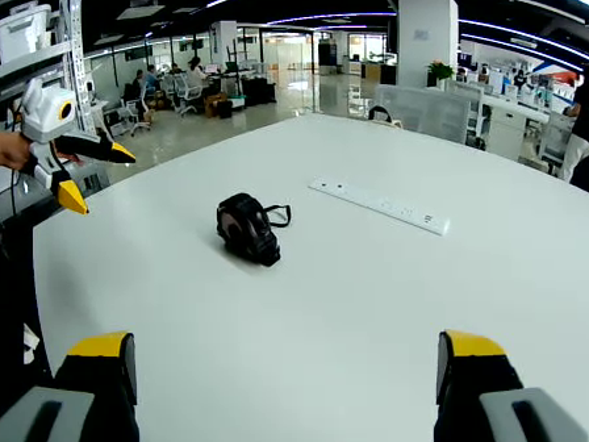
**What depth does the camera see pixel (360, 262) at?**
Depth: 39.1 cm.

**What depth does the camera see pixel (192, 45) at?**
Depth: 512.2 cm.

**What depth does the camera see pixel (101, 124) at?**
Depth: 340.1 cm.

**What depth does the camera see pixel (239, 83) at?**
Depth: 459.8 cm.

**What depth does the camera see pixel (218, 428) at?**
Depth: 20.1 cm.

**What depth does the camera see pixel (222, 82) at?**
Depth: 457.8 cm.

